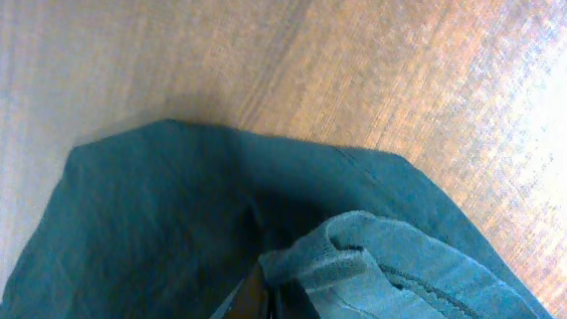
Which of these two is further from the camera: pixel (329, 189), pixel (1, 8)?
pixel (1, 8)
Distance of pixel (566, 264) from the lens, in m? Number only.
0.169
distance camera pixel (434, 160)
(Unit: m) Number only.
0.188
